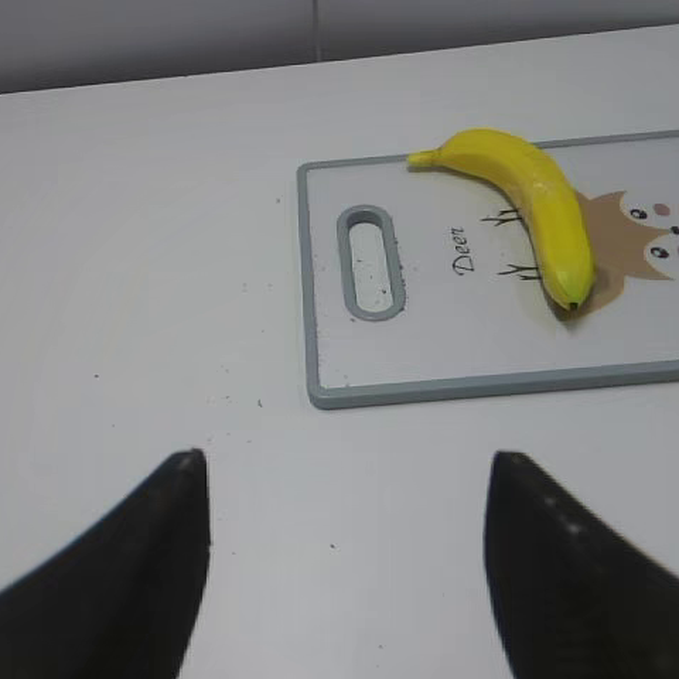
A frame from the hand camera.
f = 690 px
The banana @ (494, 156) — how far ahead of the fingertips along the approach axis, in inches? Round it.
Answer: Close to 16 inches.
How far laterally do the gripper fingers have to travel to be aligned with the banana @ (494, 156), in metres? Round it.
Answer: Roughly 0.11 metres right for the banana @ (494, 156).
